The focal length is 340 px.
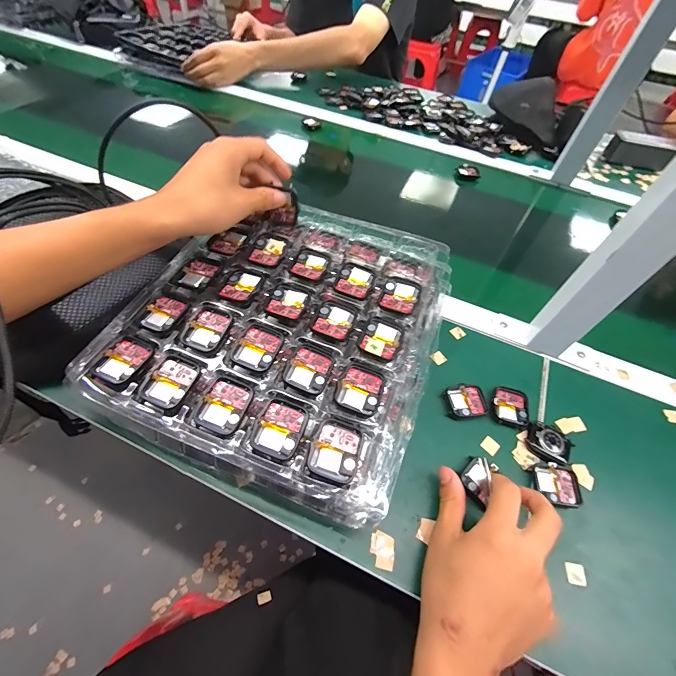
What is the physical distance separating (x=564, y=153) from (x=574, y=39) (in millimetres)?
2121

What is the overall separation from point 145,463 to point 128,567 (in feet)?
0.824

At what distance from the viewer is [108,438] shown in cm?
100.7

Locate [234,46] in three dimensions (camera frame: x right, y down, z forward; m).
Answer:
(-0.234, -0.660, 0.766)

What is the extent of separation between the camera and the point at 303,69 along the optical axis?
86.5 cm

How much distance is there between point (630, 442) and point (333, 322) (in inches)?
13.97

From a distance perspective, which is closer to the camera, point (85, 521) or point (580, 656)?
point (580, 656)

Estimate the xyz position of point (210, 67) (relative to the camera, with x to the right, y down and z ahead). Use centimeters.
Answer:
(-29.4, -62.3, 77.8)

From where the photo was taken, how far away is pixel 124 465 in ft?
3.181

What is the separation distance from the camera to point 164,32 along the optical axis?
2.871ft

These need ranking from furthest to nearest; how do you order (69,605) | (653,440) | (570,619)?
1. (69,605)
2. (653,440)
3. (570,619)

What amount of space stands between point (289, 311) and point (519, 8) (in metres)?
2.755

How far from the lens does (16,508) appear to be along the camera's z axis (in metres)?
0.888

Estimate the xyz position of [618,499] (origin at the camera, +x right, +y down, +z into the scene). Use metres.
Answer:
(0.278, 0.160, 0.334)

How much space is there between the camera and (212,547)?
0.886 metres

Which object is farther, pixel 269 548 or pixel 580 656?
pixel 269 548

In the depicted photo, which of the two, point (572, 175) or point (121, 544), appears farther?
point (121, 544)

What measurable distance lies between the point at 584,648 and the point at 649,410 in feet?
0.862

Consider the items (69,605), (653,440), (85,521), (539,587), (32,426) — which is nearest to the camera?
(539,587)

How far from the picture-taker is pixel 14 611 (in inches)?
30.42

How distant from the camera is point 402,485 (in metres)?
0.329

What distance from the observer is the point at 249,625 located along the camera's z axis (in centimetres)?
38.8

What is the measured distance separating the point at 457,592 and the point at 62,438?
47.15 inches
